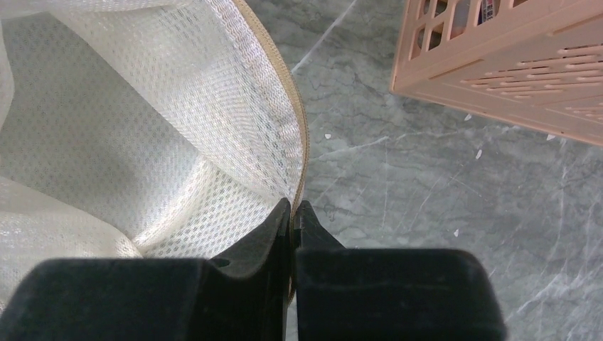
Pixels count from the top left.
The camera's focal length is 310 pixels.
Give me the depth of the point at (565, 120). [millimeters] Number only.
224

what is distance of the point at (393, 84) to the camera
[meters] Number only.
0.227

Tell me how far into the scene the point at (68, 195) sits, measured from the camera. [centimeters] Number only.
18.9

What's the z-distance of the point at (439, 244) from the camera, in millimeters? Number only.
248

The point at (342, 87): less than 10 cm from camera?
no

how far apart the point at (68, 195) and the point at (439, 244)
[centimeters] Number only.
26.5

